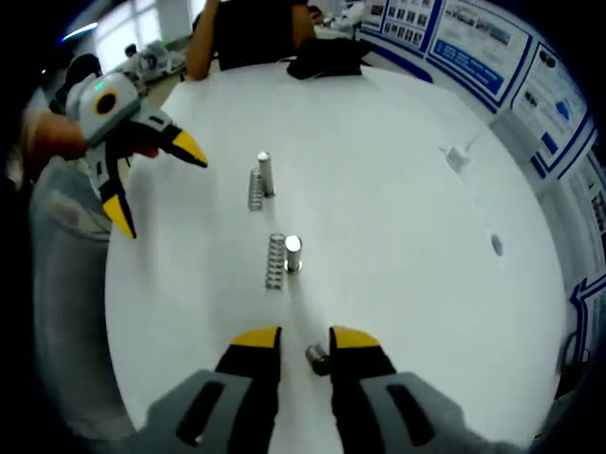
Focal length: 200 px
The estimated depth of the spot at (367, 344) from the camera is 7.5 centimetres.
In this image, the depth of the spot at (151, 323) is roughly 14.7 centimetres.
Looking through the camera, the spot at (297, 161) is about 24.9 centimetres away.
